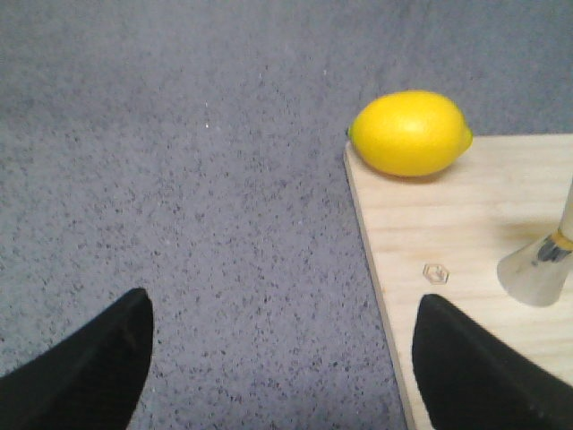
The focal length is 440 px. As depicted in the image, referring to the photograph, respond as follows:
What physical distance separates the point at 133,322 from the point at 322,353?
8.15 inches

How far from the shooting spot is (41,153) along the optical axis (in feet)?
1.27

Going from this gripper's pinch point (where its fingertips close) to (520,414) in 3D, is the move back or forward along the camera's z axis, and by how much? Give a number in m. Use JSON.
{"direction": "back", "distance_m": 0.047}

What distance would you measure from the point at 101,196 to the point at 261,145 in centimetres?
14.2

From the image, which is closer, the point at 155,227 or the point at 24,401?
the point at 24,401

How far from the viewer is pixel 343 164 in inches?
15.46

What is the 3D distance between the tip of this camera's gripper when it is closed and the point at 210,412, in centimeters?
17.3

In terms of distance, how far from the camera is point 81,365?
0.252 ft

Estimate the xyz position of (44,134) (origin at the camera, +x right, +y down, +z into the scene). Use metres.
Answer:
(-0.218, -0.056, 0.401)

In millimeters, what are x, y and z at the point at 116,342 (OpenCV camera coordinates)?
(-34, 29, 89)

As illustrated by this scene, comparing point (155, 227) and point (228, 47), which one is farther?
point (228, 47)

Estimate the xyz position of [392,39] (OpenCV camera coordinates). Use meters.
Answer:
(0.127, -0.188, 0.533)

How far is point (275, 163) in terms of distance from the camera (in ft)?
1.28

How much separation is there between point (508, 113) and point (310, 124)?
0.20 m

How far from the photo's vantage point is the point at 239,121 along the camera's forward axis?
0.42m

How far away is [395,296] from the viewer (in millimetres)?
291

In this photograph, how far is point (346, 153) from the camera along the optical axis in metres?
0.38

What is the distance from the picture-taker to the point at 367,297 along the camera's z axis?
1.014 feet

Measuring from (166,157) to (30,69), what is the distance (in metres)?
0.20

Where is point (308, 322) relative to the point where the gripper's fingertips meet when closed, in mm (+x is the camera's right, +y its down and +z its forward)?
(15, 51, 179)

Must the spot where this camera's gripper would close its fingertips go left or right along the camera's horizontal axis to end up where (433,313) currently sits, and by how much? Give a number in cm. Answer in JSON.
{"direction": "right", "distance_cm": 3.4}

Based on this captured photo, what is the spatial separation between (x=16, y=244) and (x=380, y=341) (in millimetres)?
269

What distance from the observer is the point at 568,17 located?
585 millimetres

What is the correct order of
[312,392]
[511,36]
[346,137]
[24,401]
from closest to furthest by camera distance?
[24,401], [312,392], [346,137], [511,36]

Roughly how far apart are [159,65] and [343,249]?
29.3 cm

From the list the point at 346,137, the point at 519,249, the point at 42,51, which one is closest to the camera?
the point at 519,249

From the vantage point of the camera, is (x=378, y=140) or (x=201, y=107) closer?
(x=378, y=140)
